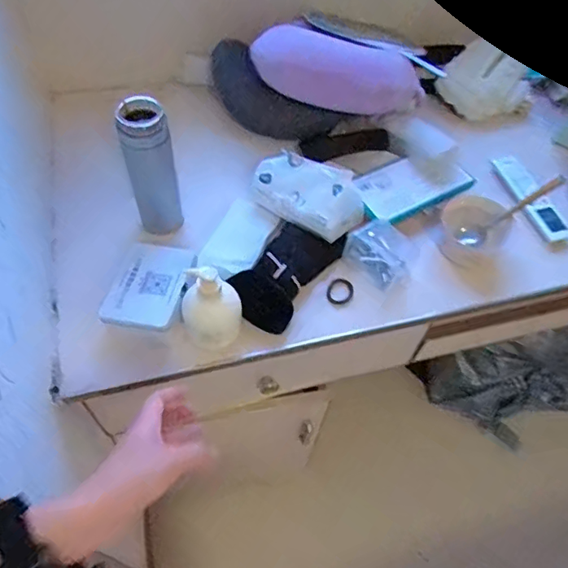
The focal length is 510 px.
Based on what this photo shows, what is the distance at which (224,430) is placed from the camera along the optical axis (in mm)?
1471

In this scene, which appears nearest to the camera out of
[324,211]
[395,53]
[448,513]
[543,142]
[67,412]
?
[67,412]

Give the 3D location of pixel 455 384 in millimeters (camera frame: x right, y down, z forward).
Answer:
(463, 272, 1373)

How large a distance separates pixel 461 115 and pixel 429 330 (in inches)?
18.41

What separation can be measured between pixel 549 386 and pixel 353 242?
91.5 centimetres

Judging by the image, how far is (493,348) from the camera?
132.6cm

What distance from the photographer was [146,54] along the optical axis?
1074 millimetres

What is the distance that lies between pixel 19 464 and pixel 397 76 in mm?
805

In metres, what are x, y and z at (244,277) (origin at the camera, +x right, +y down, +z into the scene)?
(-0.055, -0.009, 0.708)

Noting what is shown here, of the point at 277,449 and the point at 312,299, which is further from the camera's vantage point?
the point at 277,449

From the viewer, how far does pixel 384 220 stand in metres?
0.783

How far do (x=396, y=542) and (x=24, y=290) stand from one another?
1.247 meters

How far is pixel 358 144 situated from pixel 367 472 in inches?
39.24

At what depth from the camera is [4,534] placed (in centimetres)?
32.3

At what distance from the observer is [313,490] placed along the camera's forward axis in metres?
1.499

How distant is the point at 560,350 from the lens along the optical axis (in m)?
1.313

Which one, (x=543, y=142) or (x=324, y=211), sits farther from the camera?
(x=543, y=142)

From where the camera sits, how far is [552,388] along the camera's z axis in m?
1.372

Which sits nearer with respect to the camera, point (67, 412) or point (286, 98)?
point (67, 412)

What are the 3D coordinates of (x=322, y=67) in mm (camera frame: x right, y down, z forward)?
(67, -376, 881)

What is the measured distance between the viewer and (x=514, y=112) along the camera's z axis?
99.6cm

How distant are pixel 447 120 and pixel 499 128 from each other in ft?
0.337

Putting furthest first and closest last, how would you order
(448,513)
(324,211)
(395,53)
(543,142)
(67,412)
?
(448,513) > (543,142) > (395,53) > (324,211) > (67,412)
